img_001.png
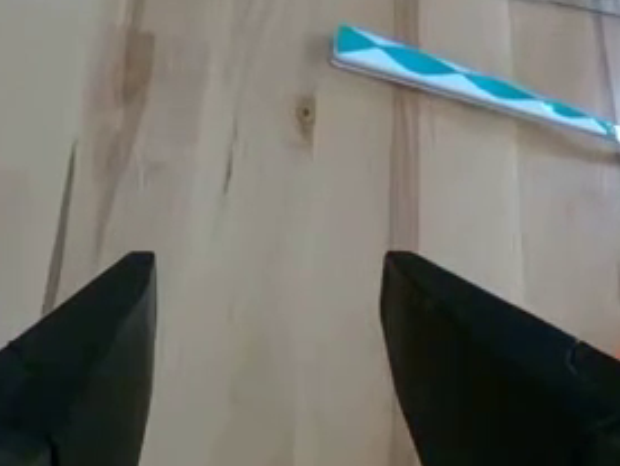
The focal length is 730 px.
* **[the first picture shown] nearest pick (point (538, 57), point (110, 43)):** Point (110, 43).
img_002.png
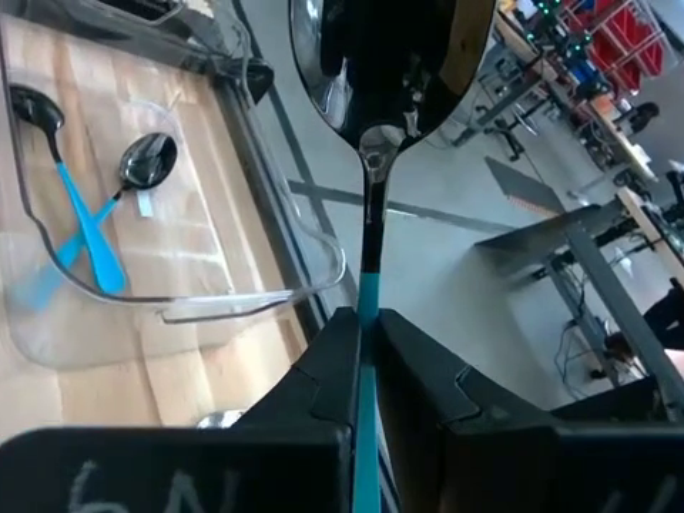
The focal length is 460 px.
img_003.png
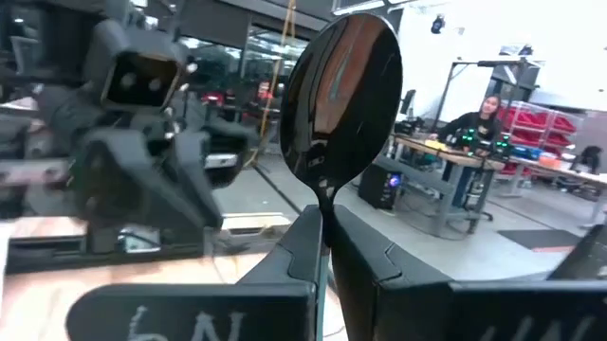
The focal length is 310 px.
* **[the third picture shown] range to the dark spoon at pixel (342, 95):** 10.2 centimeters.
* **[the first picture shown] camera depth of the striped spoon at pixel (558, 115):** 30.6 centimeters.
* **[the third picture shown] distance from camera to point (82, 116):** 19.0 centimeters.
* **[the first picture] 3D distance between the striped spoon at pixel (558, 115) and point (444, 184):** 5.8 centimeters.
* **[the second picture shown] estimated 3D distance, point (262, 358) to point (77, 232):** 15.2 centimeters.
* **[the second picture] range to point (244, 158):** 44.2 centimeters.
